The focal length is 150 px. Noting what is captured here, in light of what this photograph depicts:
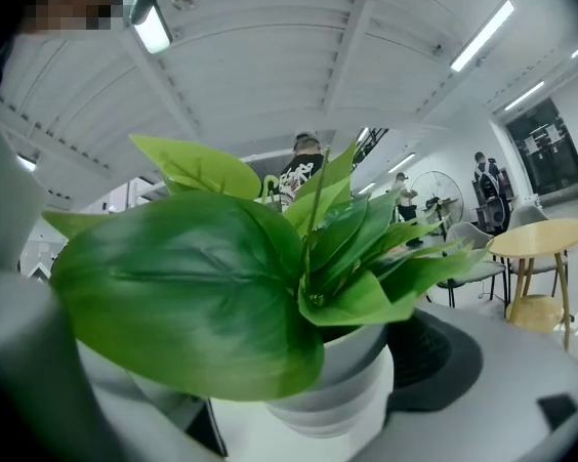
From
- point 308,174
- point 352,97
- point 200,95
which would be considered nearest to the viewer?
point 308,174

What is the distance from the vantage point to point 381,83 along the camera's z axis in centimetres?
146.0

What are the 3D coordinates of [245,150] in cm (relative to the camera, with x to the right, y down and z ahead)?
(-73.6, -131.5, 232.9)

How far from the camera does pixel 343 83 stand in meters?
1.351

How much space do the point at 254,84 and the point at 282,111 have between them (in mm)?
619

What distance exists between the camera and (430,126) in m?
2.062

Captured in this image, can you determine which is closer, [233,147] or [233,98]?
[233,98]

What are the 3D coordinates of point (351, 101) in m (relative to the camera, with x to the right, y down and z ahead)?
(0.952, -2.042, 1.867)

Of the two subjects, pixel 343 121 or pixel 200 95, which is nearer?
pixel 200 95

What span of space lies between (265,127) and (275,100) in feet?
1.394

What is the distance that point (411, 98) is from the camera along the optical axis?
65.65 inches

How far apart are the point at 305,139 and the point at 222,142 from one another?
1.856 m

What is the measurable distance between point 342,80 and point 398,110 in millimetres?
1633

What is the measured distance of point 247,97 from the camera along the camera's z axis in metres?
1.600

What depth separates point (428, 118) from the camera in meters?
1.895

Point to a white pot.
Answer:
(334, 392)

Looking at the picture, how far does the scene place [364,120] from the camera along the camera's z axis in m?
2.052

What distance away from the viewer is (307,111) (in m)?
2.000
